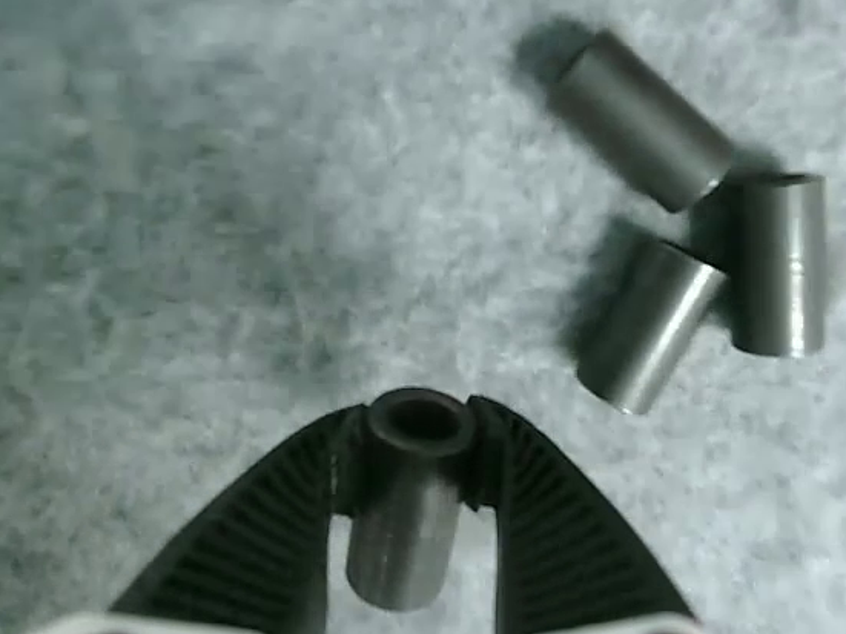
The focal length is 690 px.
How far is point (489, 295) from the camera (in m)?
0.152
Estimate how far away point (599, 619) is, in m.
0.080
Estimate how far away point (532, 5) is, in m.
0.137
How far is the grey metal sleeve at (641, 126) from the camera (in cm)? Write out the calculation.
Physical span ≈ 3.5 cm
Endpoints: (571, 63), (711, 189)
Span in pixels = √((711 − 571)² + (189 − 63)²) = 188 px
Depth = focal length × physical span ÷ span in pixels = 690 × 3.5 ÷ 188 = 12.8 cm
